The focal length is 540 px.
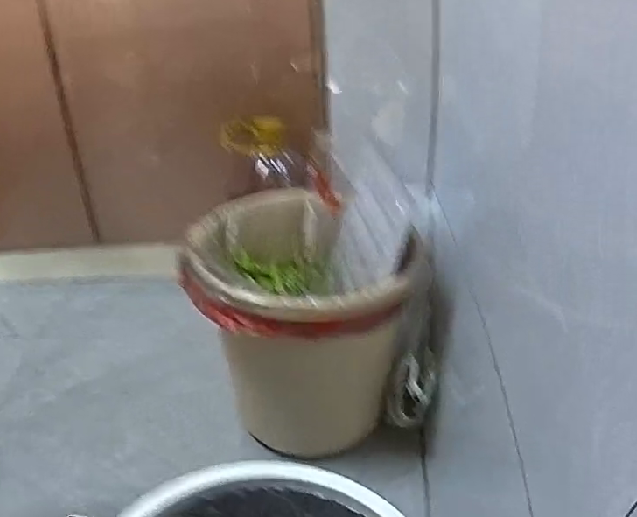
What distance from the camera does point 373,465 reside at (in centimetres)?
68.3

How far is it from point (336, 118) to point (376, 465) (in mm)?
464

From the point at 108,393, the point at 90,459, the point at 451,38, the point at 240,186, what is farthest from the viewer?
the point at 240,186

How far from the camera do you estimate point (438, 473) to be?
59.6 centimetres

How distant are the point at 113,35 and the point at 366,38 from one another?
42.6 cm

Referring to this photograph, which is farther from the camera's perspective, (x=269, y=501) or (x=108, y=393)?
(x=108, y=393)

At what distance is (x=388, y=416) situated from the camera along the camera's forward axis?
2.241 ft

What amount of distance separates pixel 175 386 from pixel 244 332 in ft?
1.035

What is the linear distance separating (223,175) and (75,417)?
0.482m

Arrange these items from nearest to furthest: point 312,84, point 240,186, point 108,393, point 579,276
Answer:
point 579,276, point 108,393, point 312,84, point 240,186

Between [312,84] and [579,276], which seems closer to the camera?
[579,276]

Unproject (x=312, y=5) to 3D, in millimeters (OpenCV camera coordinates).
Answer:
(8, -401, 789)

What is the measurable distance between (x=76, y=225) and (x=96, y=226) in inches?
1.72

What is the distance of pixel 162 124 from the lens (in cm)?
89.2

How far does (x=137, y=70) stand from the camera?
840mm

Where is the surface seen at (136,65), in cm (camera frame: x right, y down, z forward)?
(-28.5, -33.9, 83.7)

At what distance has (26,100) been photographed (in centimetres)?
85.5

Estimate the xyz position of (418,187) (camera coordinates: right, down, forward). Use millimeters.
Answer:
(142, -103, 755)

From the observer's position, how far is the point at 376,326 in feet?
1.887

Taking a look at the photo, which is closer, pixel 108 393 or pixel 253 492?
pixel 253 492

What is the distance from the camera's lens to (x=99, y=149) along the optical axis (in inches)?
35.94

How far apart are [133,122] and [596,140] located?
2.618 ft

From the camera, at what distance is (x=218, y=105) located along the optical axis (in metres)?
0.875
